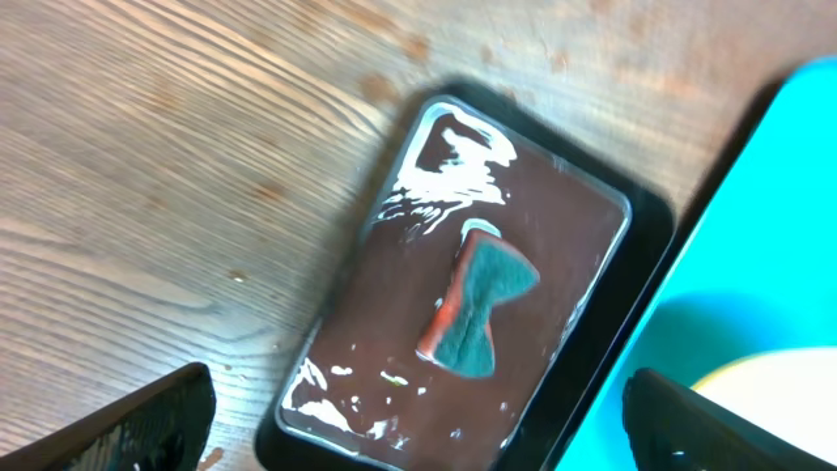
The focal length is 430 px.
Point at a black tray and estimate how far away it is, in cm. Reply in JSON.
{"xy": [565, 390], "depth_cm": 30.7}
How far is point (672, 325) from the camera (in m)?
0.333
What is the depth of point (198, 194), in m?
0.269
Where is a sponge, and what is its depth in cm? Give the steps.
Position in the image: (495, 275)
Opposite edges: (448, 368), (509, 244)
Apparent size = sqrt((509 - 448)**2 + (368 - 244)**2) = 138 px
Real size ~ 9.3 cm
Distance = focal length * real size / apparent size = 430 * 9.3 / 138 = 29.0 cm
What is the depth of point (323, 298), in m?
0.292
